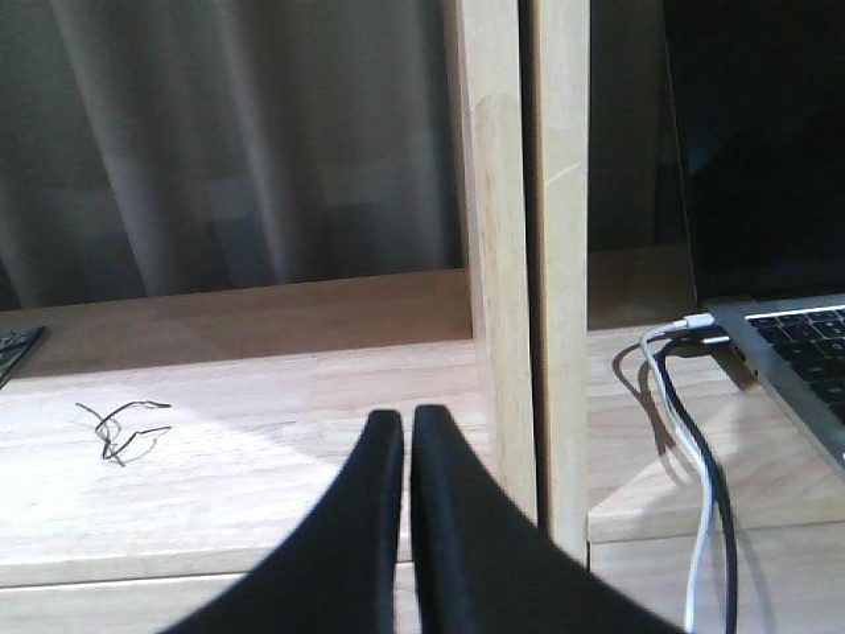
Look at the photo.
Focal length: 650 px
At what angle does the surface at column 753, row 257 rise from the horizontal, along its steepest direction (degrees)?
66
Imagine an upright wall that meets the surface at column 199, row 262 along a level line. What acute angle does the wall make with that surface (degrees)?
9
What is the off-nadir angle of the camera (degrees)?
62
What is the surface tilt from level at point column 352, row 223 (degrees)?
90
